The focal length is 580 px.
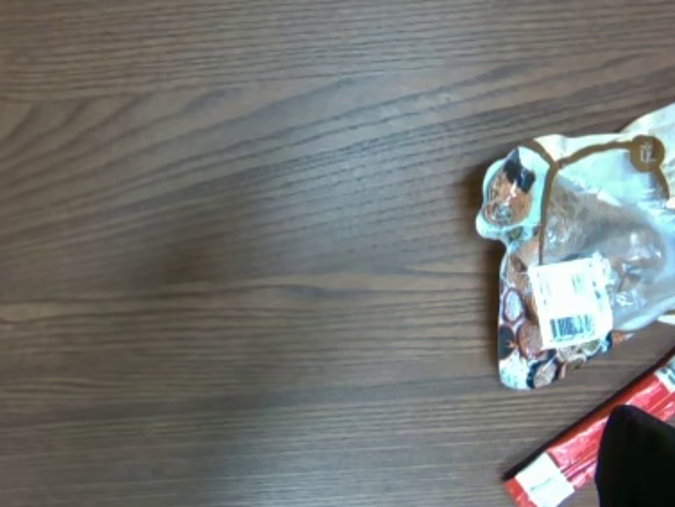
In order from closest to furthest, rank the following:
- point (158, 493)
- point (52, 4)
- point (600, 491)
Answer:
point (600, 491)
point (52, 4)
point (158, 493)

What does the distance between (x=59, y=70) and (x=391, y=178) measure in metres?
0.217

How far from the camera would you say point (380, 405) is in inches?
14.84

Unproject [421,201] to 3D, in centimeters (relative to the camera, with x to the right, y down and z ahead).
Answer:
(5.2, -3.3, 37.0)

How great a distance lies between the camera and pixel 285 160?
1.183 ft

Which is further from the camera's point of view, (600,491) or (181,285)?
(181,285)

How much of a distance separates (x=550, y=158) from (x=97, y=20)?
287 mm

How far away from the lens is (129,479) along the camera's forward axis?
0.364 meters

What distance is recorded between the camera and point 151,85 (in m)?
0.349

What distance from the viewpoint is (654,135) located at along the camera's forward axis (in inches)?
14.47

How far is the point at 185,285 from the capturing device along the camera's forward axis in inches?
14.15

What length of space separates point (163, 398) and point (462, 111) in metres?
0.261

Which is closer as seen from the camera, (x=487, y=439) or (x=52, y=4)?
(x=52, y=4)

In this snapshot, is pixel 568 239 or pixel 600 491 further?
pixel 568 239

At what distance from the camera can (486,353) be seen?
0.381 m

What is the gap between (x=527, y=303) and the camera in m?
0.357

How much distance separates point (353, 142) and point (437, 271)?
9.7 centimetres

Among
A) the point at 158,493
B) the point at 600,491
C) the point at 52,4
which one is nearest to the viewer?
the point at 600,491

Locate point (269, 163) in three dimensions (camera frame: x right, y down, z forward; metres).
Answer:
(-0.043, -0.056, 0.360)

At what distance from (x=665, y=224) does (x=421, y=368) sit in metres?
0.169

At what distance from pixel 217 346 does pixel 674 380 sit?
28.5 cm

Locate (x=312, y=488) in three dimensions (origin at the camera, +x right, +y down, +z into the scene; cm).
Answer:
(-1.7, 15.0, 37.7)

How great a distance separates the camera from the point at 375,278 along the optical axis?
1.217 ft
